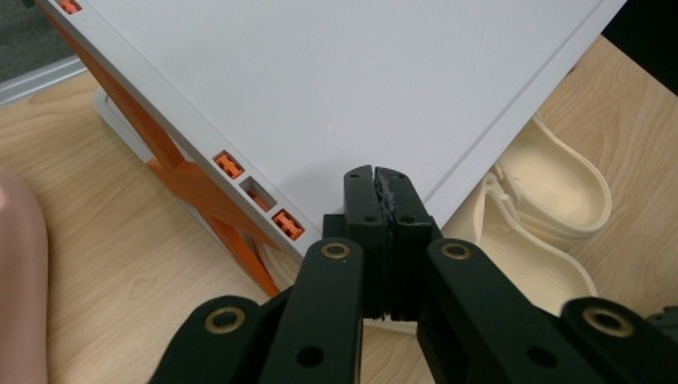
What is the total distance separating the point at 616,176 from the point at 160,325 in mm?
453

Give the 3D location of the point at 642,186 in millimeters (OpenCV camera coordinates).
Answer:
(326, -6, 370)

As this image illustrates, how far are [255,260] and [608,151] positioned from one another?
1.308ft

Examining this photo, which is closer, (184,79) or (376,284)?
(376,284)

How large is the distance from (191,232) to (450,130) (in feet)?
0.699

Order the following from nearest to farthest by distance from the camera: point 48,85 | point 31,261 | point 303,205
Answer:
point 303,205 → point 31,261 → point 48,85

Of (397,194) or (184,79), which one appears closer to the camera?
(397,194)

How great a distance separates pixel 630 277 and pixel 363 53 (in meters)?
0.349

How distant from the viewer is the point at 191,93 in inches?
4.53

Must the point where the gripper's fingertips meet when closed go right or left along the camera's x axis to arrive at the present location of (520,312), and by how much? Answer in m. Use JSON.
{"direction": "right", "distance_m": 0.020}

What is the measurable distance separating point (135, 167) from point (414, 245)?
271 mm

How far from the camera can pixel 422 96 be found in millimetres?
134

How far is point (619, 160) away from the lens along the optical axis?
1.246ft

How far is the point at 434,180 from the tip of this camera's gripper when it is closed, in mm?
27

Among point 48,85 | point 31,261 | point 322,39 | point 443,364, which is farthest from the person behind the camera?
point 48,85

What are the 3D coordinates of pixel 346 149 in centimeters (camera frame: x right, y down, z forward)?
(0.2, -1.5, 11.9)

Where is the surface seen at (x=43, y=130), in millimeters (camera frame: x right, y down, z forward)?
(-237, -50, 276)

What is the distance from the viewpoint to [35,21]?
3.773 ft

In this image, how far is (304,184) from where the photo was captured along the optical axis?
4.40 inches

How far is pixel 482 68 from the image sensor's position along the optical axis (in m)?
0.146

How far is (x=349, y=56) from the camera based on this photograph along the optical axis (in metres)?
0.134

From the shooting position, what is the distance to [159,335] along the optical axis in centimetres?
23.5

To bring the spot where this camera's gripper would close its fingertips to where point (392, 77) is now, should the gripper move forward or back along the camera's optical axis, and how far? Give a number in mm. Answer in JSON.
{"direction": "forward", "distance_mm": 21}

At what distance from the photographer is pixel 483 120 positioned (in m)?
0.135

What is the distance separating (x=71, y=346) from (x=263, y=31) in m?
0.236

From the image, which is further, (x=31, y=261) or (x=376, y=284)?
(x=31, y=261)

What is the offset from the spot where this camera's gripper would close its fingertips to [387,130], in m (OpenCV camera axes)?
(0.008, -0.030, 0.012)
